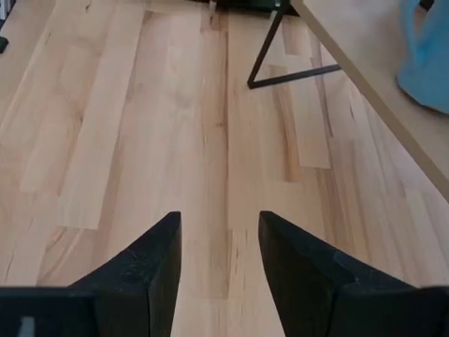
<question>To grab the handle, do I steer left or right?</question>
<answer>Right.</answer>
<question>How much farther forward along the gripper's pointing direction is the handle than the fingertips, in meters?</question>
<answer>0.178 metres.</answer>
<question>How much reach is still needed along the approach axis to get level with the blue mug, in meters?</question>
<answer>0.146 metres.</answer>
